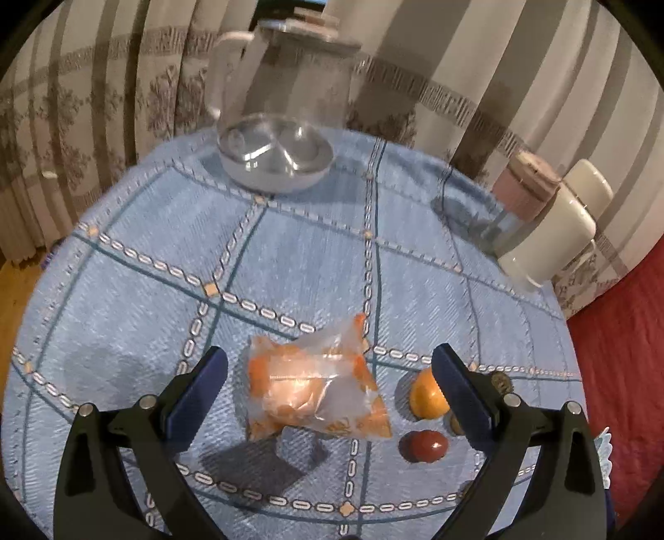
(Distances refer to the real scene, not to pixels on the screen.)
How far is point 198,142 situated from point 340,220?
234mm

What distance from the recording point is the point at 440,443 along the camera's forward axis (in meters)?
0.143

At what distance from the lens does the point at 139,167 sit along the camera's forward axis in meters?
0.216

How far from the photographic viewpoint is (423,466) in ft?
0.489

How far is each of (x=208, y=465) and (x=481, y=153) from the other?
602 mm

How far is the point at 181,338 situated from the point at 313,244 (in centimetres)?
14.7

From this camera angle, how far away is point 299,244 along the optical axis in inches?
9.47

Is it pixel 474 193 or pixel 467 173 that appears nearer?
pixel 474 193

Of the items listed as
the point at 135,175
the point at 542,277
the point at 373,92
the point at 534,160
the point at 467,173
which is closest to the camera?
the point at 135,175

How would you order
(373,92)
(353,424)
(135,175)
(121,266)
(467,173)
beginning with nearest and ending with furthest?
(353,424) → (121,266) → (135,175) → (373,92) → (467,173)

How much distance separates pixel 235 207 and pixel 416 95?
0.382 m

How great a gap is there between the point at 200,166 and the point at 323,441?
1.007 ft

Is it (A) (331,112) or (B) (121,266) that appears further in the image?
(A) (331,112)

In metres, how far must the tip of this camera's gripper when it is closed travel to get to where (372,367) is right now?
0.079

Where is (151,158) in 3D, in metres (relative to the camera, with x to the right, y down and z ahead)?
(-0.225, -0.146, 0.240)

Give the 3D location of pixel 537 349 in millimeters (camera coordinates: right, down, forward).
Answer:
(299, 108, 266)

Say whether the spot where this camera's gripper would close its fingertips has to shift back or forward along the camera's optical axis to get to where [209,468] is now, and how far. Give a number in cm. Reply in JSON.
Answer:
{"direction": "back", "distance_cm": 2.0}

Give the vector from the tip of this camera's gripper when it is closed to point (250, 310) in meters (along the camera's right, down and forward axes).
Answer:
(-0.059, -0.007, 0.053)

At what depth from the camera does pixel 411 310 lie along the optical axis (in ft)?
0.767

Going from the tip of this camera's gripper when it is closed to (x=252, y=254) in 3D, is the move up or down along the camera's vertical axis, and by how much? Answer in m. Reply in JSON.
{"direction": "up", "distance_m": 0.052}

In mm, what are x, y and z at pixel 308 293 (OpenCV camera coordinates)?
(-18, 16, 211)

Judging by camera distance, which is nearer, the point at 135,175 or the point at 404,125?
the point at 135,175

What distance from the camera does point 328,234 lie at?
0.262 meters

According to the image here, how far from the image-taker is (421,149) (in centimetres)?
38.1

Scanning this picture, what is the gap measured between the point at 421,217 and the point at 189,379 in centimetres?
34.4

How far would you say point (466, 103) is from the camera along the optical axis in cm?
29.5

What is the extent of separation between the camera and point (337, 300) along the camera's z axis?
215 mm
